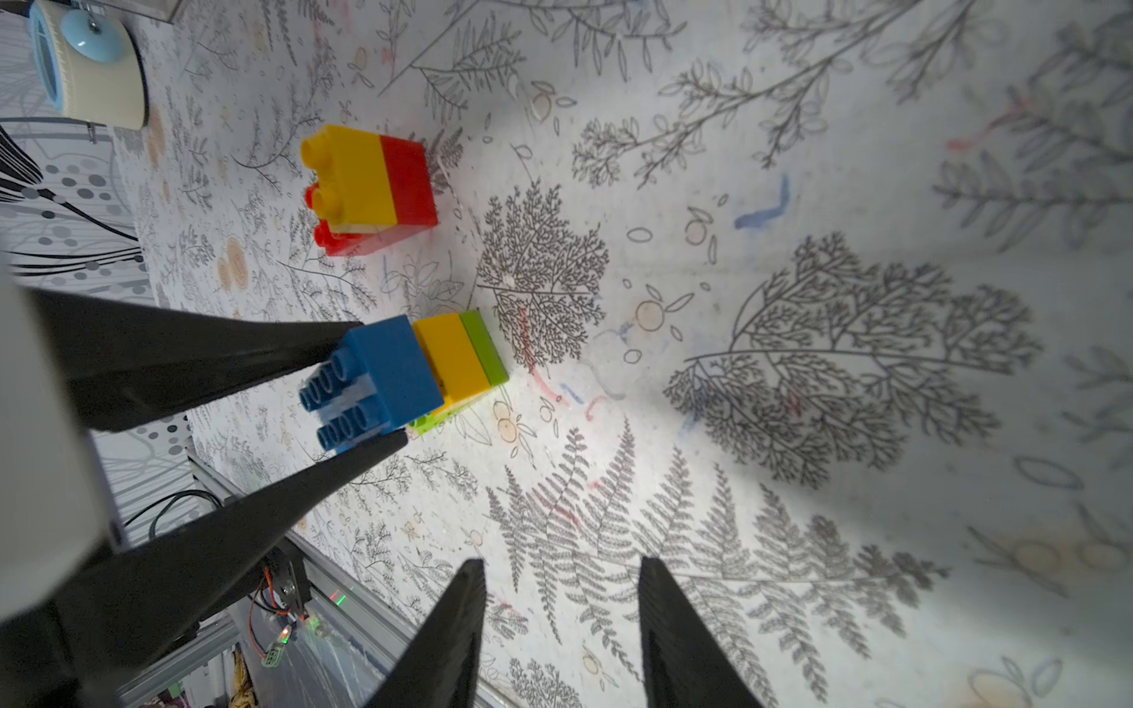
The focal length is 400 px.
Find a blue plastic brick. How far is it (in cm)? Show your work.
Location: (372, 389)
Edges: (343, 337), (388, 432)
Size in pixels = √((388 - 343)² + (432 - 337)²) = 105 px
True size ≈ 3.1 cm
Distance from the camera = focal length × true size / size in pixels = 400 × 3.1 / 105 = 11.8 cm
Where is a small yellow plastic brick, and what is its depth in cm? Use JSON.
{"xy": [351, 200], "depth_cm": 14.0}
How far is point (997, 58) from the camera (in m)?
0.07
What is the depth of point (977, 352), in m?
0.08
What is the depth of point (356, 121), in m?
0.19
